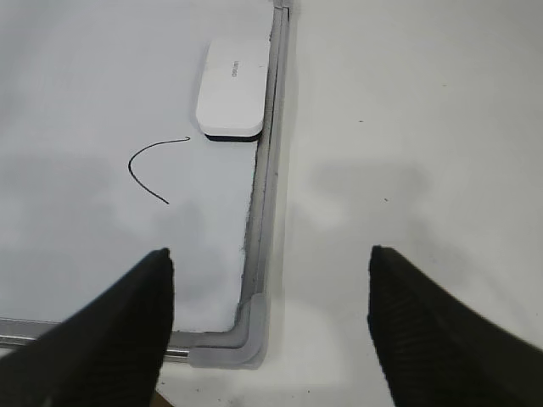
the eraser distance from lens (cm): 38.4
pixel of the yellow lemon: Not found
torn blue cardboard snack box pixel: Not in this picture
